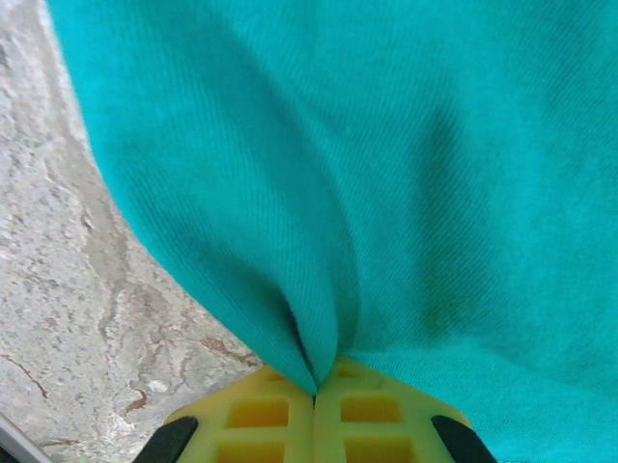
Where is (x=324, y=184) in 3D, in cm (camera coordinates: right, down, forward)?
(0.3, -0.8, 6.7)

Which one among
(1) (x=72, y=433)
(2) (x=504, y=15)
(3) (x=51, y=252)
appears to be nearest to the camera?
(2) (x=504, y=15)

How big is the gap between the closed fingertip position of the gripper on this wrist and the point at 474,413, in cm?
5.0

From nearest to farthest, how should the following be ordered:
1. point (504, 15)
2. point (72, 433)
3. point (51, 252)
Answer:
point (504, 15), point (51, 252), point (72, 433)

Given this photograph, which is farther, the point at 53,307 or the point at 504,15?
the point at 53,307

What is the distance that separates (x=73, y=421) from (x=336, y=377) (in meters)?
0.091

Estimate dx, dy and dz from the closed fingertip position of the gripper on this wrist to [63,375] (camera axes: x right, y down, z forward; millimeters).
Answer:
(-67, 3, 7)

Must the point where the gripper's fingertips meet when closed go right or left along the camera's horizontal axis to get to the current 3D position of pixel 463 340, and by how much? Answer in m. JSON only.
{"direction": "right", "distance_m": 0.034}

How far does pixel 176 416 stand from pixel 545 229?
76 mm

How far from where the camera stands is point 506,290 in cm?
7.7

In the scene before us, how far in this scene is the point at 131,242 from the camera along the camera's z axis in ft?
0.237

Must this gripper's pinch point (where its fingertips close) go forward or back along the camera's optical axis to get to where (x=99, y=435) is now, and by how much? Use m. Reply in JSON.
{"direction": "forward", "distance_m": 0.027}

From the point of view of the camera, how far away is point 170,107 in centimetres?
5.5

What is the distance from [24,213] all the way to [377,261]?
0.220ft

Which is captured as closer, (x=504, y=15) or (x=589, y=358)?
(x=504, y=15)

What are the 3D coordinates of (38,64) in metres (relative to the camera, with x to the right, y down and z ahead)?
(-0.039, -0.024, 0.053)

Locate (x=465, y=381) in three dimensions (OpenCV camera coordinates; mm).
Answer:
(40, 39, 97)

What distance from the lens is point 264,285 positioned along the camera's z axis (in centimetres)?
7.1

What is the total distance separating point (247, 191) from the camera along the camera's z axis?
0.204ft

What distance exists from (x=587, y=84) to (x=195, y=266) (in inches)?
2.76

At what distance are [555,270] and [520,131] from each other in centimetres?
3.2

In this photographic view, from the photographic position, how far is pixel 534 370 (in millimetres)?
93

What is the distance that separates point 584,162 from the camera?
0.065 m

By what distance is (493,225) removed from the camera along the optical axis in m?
0.069

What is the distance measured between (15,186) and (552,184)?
0.095 metres

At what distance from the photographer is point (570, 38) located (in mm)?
54

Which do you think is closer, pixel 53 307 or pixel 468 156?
pixel 468 156
